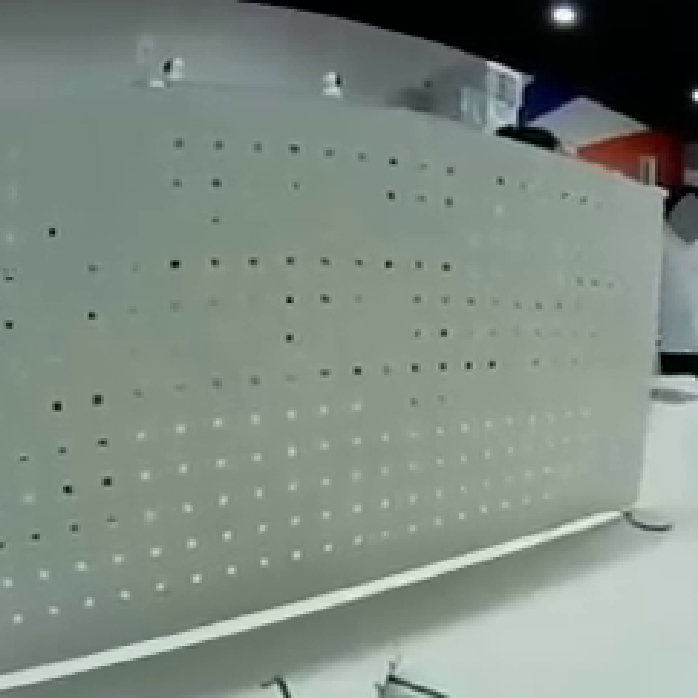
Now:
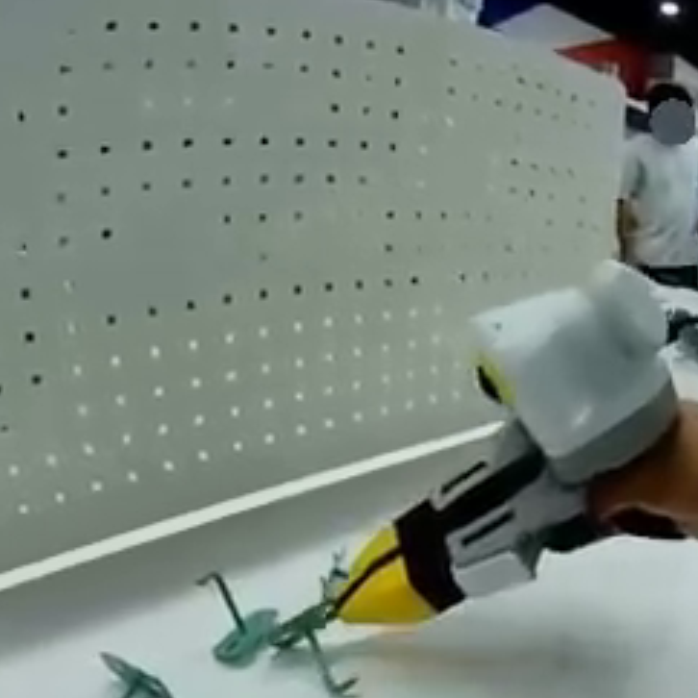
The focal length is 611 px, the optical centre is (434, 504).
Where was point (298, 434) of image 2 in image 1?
[355, 543]
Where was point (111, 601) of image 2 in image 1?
[177, 694]
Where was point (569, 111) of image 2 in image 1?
[612, 220]
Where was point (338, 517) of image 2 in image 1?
[394, 626]
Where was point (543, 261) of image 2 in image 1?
[589, 371]
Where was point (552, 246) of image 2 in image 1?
[597, 356]
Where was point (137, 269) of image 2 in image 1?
[205, 382]
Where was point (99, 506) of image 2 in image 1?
[163, 604]
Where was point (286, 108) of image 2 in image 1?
[346, 226]
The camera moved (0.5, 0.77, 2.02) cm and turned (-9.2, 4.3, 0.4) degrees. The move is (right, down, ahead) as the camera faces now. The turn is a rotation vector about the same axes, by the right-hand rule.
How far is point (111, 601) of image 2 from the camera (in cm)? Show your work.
Match in image 1: (177, 694)
Lens distortion: too large to triangulate
Depth ~ 32.6 cm
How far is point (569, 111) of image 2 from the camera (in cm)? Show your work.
Match in image 1: (612, 220)
Lens distortion: too large to triangulate
Depth ~ 47.3 cm
